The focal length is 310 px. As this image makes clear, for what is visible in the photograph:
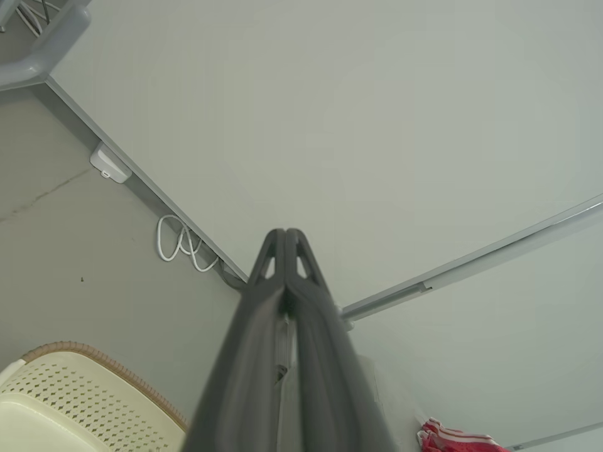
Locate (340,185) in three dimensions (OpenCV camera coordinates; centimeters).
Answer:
(9.5, -9.8, 73.9)

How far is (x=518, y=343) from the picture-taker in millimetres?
1020

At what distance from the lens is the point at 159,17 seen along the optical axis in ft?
1.830

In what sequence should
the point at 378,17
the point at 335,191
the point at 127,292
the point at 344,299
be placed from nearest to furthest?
the point at 378,17 → the point at 127,292 → the point at 335,191 → the point at 344,299

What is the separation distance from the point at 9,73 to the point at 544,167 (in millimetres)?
1134

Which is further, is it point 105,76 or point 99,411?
point 105,76

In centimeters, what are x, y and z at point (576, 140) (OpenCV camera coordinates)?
(60.9, -18.8, 66.6)

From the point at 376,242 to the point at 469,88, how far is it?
1.342 ft

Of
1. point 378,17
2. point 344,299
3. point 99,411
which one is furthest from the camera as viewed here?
point 344,299

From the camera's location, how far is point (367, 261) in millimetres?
861

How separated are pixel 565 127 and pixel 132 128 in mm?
953

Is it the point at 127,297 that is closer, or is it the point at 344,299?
the point at 127,297

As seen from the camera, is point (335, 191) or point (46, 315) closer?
point (46, 315)

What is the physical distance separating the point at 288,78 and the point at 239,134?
0.160 m

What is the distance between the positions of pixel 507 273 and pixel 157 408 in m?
0.906

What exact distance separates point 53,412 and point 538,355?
1.332m

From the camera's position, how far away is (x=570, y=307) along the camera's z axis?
3.035ft

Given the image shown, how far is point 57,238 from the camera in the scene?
554 millimetres

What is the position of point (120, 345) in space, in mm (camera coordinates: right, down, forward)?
(-339, 225, 568)

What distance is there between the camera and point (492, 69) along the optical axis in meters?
0.597

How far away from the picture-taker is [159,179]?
2.421 feet

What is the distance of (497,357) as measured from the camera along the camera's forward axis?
1.062 metres

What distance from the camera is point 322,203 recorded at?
0.764 metres
